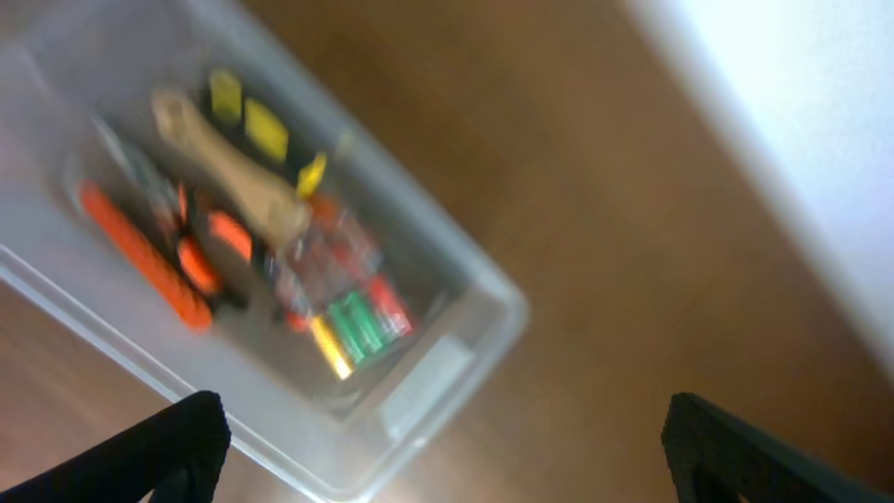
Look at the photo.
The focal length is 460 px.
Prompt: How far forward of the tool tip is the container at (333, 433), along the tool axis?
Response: 21.3 centimetres

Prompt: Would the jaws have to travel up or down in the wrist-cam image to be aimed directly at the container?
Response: down

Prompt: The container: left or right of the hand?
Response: left

